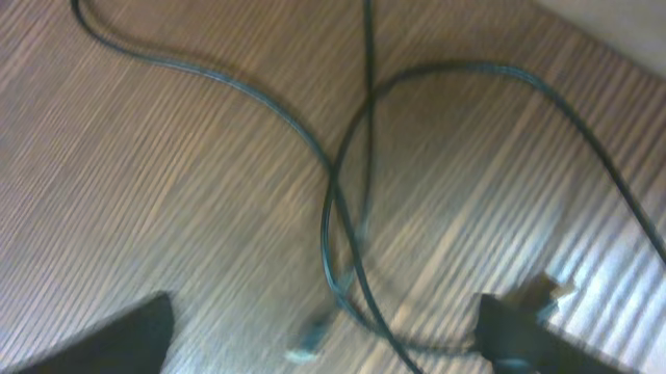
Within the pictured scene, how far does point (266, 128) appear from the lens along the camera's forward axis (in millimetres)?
178

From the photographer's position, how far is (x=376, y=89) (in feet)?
0.584

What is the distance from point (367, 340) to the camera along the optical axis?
6.71 inches

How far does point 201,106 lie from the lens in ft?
0.590

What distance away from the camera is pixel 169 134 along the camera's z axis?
7.07 inches

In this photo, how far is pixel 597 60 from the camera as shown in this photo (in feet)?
0.575

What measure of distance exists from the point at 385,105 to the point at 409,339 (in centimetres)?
12.0

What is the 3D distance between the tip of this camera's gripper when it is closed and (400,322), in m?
0.089

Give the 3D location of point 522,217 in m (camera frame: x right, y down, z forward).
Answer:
(0.098, 0.016, 0.170)

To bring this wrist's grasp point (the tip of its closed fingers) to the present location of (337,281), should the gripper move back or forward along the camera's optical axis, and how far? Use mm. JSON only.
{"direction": "forward", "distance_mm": 78}

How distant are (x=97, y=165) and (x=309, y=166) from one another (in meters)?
0.115

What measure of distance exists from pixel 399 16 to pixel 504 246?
0.133 metres

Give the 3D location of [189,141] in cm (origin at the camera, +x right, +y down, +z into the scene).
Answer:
(-7.4, -2.3, 17.9)

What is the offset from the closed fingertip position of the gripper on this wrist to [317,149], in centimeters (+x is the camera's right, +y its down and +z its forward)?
(-0.6, -5.4, 8.3)

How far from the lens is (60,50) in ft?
0.608

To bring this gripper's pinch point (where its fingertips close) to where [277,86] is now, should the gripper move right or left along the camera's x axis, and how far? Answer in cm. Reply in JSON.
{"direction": "left", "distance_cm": 2.8}

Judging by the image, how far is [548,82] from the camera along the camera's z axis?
0.573ft

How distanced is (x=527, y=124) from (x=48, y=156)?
0.255 metres

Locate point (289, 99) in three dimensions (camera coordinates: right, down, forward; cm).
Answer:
(-2.1, -4.6, 18.0)

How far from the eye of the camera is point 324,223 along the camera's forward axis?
174 millimetres

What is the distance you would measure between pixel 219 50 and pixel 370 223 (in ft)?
0.408

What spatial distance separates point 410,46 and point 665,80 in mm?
132
